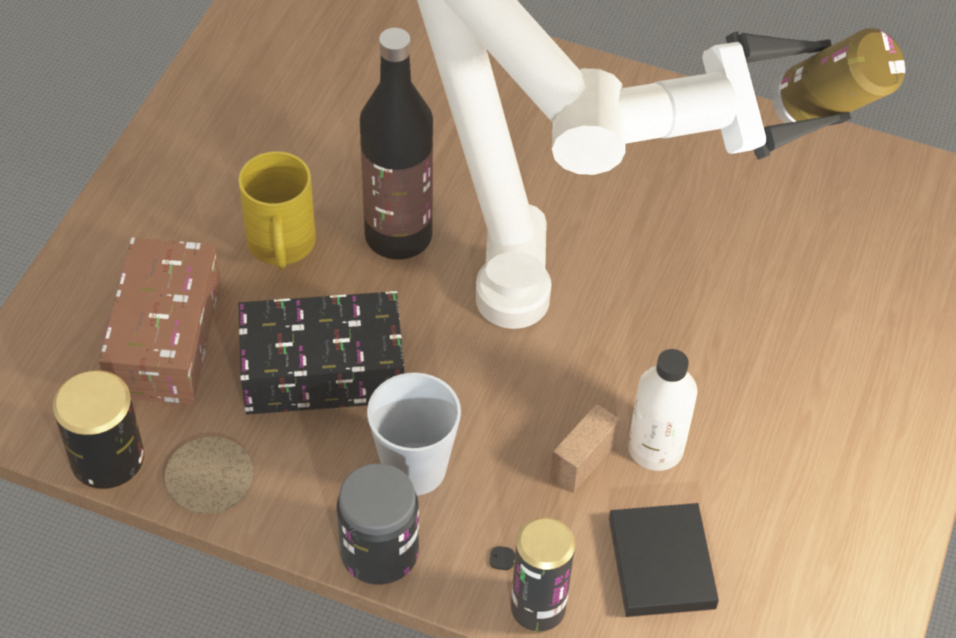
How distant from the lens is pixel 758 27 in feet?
10.536

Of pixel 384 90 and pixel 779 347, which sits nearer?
pixel 384 90

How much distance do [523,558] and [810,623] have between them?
311 millimetres

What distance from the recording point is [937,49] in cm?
318.8

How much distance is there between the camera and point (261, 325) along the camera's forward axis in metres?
1.774

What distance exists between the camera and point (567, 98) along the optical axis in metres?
1.456

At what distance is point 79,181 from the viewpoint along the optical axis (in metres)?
2.948

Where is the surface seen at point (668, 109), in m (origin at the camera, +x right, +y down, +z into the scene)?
(0.164, -0.180, 1.486)

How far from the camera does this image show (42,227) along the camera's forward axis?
288.6 centimetres

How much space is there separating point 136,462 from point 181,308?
169 mm

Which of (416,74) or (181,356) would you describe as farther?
(416,74)

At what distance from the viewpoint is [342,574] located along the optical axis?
66.12 inches

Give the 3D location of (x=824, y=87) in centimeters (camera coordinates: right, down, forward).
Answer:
(31.4, -20.9, 156.2)

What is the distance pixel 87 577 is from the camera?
2.502 m

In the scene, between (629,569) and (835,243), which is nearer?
(629,569)

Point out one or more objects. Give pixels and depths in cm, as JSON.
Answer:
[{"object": "mug", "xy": [278, 223], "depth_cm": 182.4}, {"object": "box", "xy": [662, 559], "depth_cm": 167.5}]

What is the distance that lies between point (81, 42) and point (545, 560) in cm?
192.2

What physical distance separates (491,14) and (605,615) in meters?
0.590
